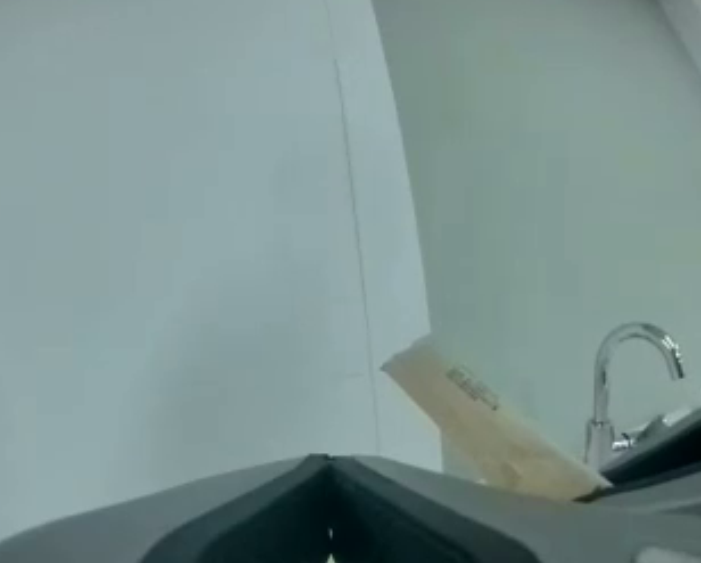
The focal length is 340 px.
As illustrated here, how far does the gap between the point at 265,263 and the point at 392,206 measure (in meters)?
0.224

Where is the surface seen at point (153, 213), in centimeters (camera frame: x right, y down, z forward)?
(-32.2, -11.5, 50.9)

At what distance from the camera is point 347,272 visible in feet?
1.703

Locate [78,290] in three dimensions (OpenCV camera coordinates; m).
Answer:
(-0.447, 0.013, 0.471)

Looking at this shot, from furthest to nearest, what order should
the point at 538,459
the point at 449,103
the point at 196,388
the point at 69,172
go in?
the point at 449,103
the point at 69,172
the point at 196,388
the point at 538,459

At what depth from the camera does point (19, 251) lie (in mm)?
472

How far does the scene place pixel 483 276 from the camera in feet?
2.538

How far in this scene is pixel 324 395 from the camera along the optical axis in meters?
0.477

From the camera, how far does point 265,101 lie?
1.878ft

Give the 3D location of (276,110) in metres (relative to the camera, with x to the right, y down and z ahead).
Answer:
(-0.129, -0.307, 0.570)

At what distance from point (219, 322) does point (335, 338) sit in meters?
0.174

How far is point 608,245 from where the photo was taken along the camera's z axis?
846 mm

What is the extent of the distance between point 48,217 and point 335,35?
66.2 centimetres

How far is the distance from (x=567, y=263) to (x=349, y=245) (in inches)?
24.84

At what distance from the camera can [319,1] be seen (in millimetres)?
648

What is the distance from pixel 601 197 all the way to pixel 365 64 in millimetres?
766

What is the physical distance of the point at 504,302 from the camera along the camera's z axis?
76.8 centimetres

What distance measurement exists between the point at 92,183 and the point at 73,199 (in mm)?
45

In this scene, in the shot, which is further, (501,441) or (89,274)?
(89,274)

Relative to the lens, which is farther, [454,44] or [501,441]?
[454,44]

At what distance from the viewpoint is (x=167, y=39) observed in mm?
589

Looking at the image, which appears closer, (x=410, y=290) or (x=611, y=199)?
(x=410, y=290)

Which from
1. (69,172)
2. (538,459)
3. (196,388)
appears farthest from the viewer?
(69,172)
